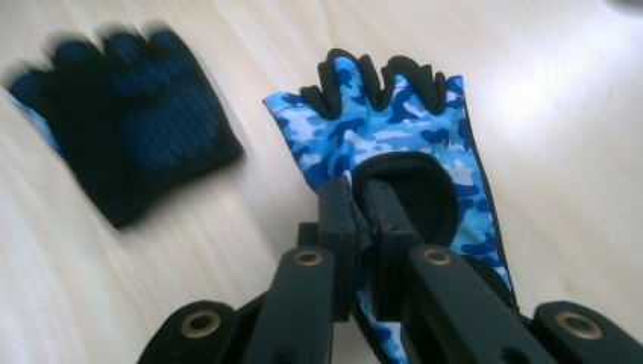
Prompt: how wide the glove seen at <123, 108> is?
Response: 3.3 inches

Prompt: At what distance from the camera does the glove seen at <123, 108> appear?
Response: 6.9 inches

